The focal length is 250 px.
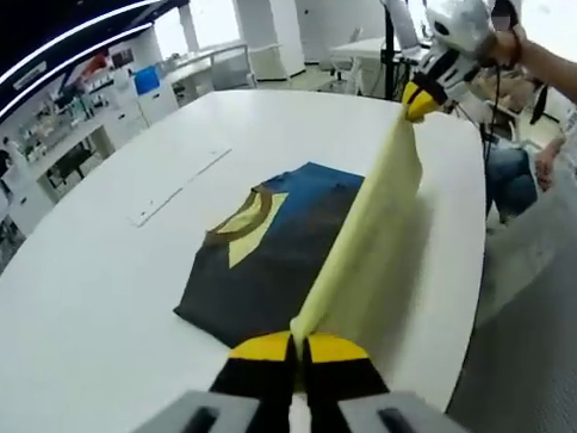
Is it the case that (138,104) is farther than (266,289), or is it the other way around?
(138,104)

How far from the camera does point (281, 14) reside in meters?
3.28

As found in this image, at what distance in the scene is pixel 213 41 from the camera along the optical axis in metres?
4.62

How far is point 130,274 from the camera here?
14.47 inches

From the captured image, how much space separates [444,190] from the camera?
39.4 cm

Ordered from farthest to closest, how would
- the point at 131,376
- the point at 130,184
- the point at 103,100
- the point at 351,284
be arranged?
the point at 103,100, the point at 130,184, the point at 131,376, the point at 351,284

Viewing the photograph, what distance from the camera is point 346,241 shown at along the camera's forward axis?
15.2cm

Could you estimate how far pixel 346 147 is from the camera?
534 mm

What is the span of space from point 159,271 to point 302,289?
0.24m

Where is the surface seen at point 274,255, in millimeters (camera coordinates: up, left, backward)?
(-55, 19, -347)

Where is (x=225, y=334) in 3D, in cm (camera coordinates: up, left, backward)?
(-14.0, 7.6, -27.1)

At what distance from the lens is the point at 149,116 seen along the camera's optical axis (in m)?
2.02

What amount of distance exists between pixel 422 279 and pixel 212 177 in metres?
0.45

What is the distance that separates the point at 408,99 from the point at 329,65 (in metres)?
3.25

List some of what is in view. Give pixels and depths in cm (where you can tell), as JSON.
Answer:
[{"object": "yellow garment", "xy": [371, 234]}, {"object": "grey mesh chair", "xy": [551, 352]}, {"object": "thin white strip", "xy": [180, 180], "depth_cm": 54.9}, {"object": "white table", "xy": [82, 305]}]

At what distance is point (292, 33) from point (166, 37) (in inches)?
149.90

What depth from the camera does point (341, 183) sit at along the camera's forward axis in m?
0.43

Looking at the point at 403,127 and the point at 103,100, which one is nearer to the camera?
the point at 403,127
